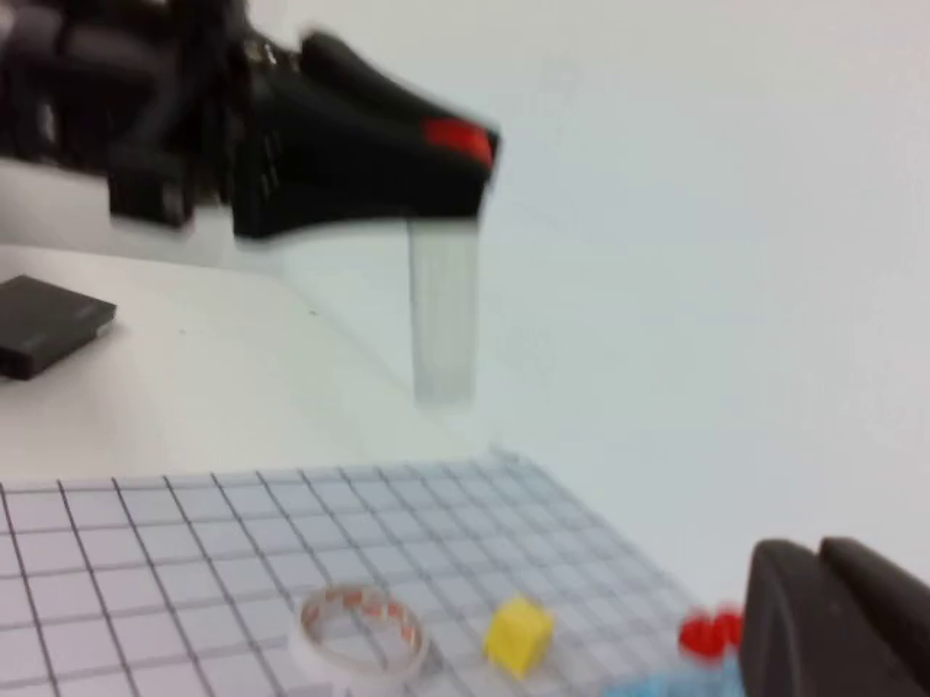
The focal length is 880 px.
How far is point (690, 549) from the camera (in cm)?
80.2
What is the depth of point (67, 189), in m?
1.309
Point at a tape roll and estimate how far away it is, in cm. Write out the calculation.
Position in the image: (395, 674)
Edges: (289, 641), (427, 641)
Size in pixels = 427 - 289 = 138 px
True size ≈ 9.3 cm
Depth = focal length × true size / size in pixels = 880 × 9.3 / 138 = 59.3 cm
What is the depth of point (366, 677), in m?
0.545
